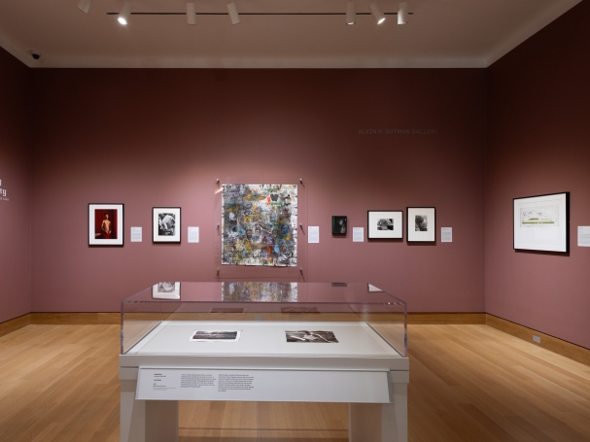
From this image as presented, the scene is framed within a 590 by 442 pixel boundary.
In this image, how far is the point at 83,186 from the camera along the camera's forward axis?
6.23m

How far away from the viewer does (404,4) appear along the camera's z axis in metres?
4.83

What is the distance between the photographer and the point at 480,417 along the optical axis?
336 centimetres

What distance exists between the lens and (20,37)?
558cm

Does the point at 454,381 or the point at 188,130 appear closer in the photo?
the point at 454,381

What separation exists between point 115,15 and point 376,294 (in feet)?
16.5

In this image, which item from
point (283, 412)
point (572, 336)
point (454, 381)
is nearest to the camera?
point (283, 412)

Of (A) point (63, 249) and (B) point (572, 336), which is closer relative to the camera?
(B) point (572, 336)

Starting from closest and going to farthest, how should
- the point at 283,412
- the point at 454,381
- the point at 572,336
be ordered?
the point at 283,412
the point at 454,381
the point at 572,336

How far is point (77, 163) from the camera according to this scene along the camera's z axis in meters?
6.22

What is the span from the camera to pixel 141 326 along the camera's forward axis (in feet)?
7.49

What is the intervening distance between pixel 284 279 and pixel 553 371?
3.54 metres

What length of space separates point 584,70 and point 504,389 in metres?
3.67

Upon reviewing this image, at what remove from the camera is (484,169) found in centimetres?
679

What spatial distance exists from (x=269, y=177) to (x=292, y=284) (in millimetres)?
3693

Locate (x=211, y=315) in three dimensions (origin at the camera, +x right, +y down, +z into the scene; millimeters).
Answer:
(-535, 599, 2502)

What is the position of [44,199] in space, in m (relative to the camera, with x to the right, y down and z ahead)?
(-4.08, -0.35, 6.18)

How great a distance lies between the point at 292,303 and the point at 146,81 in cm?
548

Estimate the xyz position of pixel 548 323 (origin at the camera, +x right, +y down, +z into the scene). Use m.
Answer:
(3.19, 1.31, 5.34)

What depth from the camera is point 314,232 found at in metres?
6.49

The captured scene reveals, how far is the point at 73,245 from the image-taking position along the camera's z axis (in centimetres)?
621

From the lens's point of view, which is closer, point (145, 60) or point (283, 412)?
point (283, 412)

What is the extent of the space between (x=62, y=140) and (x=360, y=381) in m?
6.16
